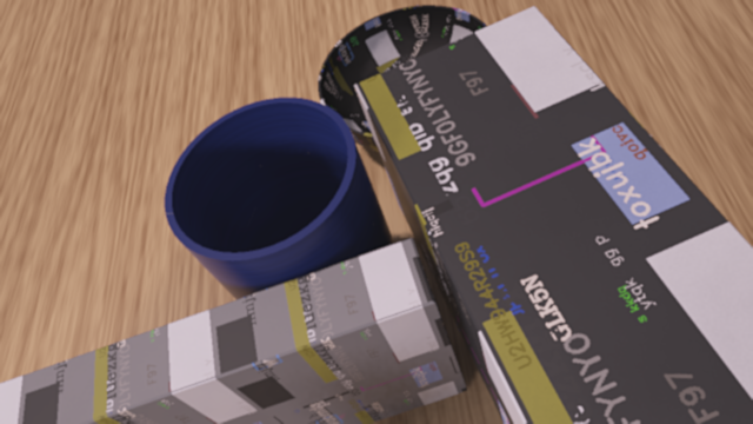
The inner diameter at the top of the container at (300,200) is 0.07 metres.
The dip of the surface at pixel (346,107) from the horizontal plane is 51°.
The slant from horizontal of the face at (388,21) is 83°.
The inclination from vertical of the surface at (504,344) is 90°.
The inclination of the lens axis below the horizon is 53°.
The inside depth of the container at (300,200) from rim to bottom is 0.11 metres.
